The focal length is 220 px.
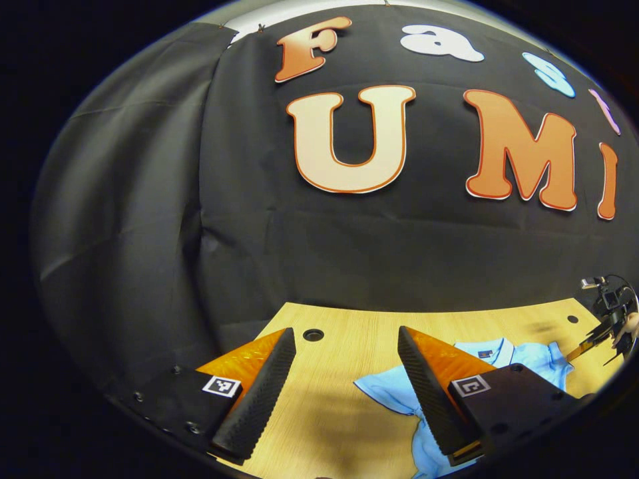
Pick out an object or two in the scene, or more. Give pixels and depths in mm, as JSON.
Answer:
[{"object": "table", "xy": [348, 332], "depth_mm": 498}]

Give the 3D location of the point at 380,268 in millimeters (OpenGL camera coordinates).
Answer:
(160, -87, -543)

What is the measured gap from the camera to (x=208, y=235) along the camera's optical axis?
56.8cm

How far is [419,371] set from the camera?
85 millimetres

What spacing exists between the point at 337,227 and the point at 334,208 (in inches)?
2.18

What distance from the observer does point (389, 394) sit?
0.276 metres

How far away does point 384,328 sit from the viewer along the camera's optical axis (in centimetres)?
49.4

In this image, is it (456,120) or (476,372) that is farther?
(456,120)

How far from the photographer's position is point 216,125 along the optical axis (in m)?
0.490

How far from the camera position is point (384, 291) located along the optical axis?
56.3cm

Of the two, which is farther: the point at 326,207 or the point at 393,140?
the point at 326,207

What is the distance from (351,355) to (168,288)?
501 millimetres

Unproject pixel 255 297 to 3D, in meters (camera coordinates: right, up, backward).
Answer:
(-0.212, -0.210, -0.645)

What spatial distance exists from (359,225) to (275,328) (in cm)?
38.5

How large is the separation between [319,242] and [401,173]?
293 millimetres

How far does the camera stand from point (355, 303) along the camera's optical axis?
2.001 feet

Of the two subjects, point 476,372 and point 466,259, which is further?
point 466,259

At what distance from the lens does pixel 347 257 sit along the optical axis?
1.861ft
